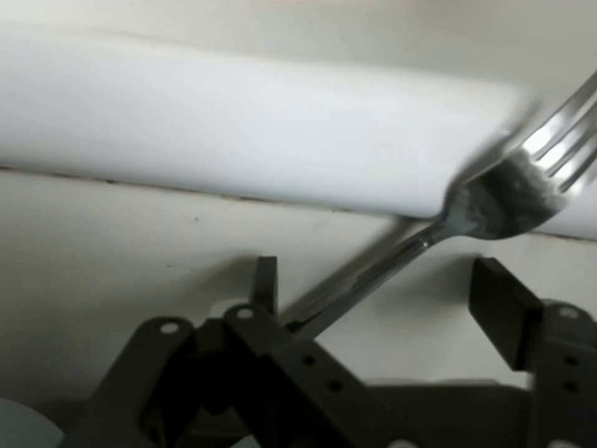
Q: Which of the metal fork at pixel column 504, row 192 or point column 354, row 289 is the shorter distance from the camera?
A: the metal fork at pixel column 504, row 192
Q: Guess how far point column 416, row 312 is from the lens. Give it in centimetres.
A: 17.4 cm
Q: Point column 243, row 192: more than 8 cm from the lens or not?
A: yes
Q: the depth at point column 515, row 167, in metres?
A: 0.134 m
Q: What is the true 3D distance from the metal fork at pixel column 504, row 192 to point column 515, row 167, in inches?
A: 0.3 in
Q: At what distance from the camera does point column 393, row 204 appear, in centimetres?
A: 14.7 cm
